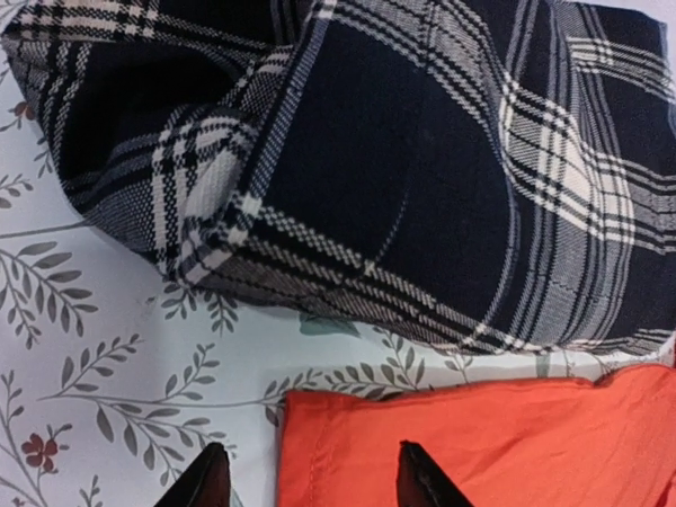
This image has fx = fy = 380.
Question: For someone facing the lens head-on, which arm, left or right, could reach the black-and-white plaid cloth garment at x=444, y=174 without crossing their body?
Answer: Left.

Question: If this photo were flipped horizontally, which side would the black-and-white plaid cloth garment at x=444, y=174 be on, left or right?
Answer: Left.

